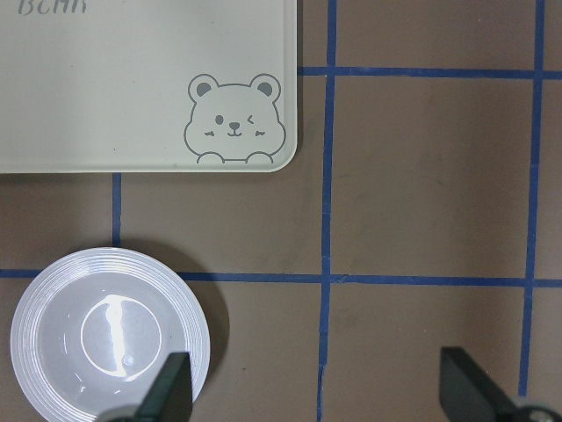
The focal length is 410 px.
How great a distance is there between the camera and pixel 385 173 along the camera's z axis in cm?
46.9

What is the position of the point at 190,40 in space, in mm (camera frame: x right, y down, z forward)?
(-104, -192, 460)

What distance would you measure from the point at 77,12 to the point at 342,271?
422 millimetres

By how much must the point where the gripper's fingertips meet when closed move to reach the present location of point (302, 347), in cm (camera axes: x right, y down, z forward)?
(1.1, 10.4, 32.2)

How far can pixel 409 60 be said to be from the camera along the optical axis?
461 mm

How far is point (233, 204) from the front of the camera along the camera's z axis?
47.3 centimetres

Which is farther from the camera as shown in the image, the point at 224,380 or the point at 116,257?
the point at 224,380

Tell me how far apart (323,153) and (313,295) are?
166mm

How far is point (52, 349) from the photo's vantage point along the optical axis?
46.5cm

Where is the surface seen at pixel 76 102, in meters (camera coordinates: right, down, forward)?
(-0.235, -0.124, 0.465)

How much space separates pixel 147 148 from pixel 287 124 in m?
0.163

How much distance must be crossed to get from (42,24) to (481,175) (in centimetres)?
52.9

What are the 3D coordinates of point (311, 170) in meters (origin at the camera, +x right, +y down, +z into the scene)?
(0.033, -0.046, 0.470)

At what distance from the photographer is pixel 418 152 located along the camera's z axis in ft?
1.534

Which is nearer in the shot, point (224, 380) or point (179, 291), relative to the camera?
point (179, 291)

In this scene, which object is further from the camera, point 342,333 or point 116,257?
point 342,333

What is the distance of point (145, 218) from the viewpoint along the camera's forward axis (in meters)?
0.475

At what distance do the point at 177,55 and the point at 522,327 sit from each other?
509 mm

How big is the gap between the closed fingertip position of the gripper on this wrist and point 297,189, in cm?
32.2

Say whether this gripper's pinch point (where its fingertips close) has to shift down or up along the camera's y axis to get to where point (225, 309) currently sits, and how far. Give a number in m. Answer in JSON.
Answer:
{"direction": "down", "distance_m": 0.058}

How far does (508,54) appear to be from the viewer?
46.0 centimetres

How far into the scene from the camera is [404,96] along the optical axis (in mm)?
464

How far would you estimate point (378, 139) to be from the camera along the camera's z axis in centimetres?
46.7

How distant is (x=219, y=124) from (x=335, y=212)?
0.546 ft

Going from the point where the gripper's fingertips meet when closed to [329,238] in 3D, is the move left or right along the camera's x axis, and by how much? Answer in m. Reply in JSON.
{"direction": "right", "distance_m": 0.043}
